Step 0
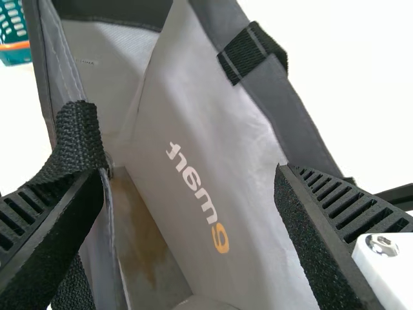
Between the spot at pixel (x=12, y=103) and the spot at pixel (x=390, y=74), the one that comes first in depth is the spot at pixel (x=390, y=74).
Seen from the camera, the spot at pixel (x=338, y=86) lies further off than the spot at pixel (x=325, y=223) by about 37.2 cm.
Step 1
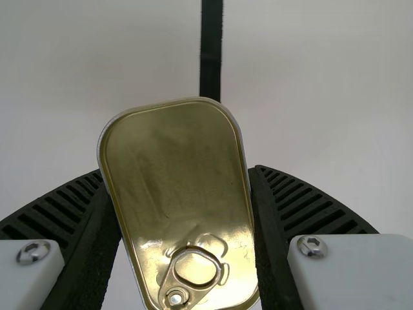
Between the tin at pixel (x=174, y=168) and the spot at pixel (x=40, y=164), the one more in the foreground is the tin at pixel (x=174, y=168).
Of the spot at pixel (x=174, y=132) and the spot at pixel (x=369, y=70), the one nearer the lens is the spot at pixel (x=174, y=132).
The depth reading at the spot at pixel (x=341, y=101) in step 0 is 45.2 cm.
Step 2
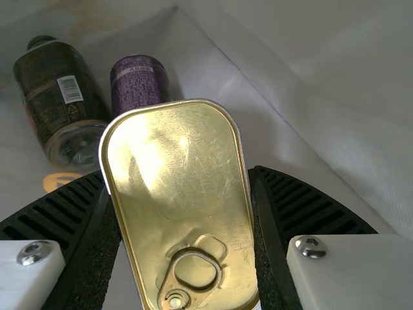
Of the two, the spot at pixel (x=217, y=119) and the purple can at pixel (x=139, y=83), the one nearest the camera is the spot at pixel (x=217, y=119).
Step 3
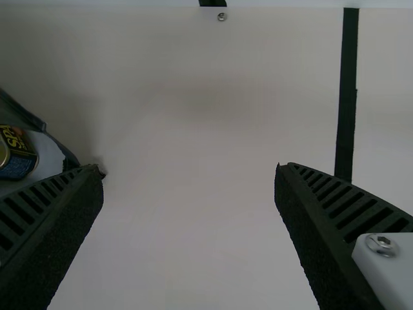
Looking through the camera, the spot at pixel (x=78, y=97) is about 36.3 cm away.
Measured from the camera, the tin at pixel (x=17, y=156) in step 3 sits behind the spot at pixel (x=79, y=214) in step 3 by 22.8 cm.
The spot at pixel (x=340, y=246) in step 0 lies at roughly 6.8 cm from the camera.
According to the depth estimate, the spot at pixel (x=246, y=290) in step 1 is 10.3 cm from the camera.
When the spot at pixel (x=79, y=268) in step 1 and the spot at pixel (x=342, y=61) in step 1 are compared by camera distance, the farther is the spot at pixel (x=342, y=61) in step 1.
